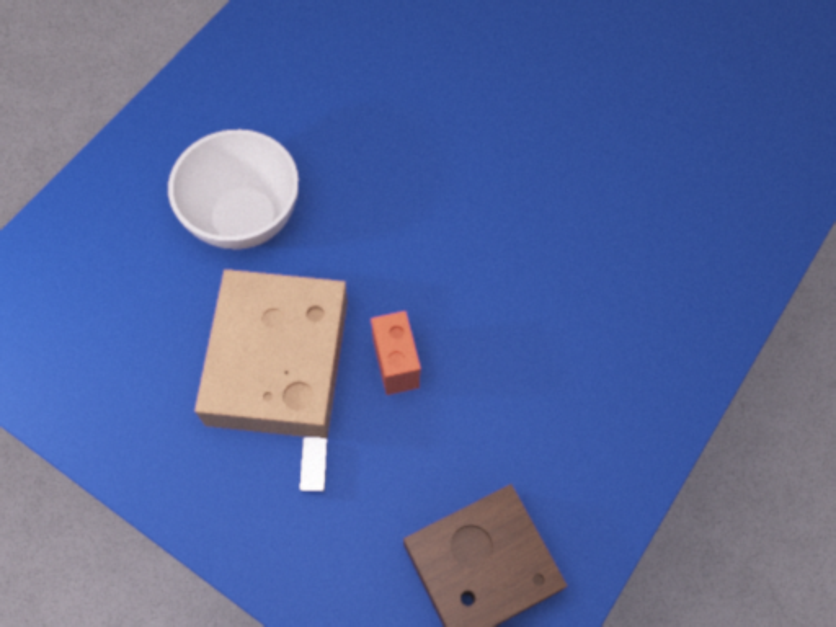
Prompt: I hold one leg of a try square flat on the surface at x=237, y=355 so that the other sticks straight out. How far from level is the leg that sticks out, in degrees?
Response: about 90 deg

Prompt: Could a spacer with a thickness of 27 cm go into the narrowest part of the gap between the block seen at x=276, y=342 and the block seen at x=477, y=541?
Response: nope

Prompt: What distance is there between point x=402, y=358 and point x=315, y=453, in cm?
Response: about 15 cm

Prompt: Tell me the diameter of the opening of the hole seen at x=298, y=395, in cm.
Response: about 3 cm

